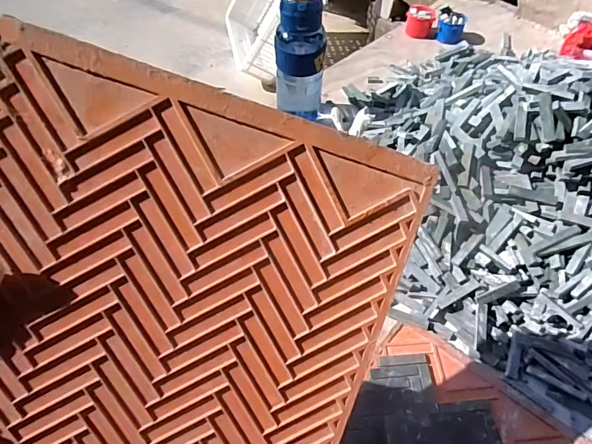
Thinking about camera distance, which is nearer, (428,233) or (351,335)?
(351,335)

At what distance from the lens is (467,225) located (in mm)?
630

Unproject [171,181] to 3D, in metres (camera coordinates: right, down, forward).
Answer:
(-0.086, -0.027, 0.296)

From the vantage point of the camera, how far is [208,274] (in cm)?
30.7

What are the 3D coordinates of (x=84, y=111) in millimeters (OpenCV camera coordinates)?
(-137, -71, 283)

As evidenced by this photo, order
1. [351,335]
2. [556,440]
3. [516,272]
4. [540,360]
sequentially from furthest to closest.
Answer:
[516,272]
[540,360]
[556,440]
[351,335]

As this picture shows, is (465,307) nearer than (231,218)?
No

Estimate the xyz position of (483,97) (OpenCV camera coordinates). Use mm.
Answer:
(284, -185, 653)

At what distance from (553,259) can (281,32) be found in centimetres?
54.5

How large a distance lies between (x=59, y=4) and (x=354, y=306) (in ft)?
5.986

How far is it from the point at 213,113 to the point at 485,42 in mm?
983

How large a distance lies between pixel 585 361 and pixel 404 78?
62.6 cm

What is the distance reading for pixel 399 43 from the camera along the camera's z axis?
41.07 inches

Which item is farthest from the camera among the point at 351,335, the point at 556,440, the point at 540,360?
the point at 540,360

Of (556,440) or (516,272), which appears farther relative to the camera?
(516,272)

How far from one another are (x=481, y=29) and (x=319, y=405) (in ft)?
3.476

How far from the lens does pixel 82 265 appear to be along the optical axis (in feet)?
0.977

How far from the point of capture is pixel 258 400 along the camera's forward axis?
0.319 metres

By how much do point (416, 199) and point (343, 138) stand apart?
6.9 cm

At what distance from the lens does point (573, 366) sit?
0.518 meters

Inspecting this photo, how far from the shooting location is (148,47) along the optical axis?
5.599 feet

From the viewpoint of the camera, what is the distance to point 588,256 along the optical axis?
1.806 ft

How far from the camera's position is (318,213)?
305mm
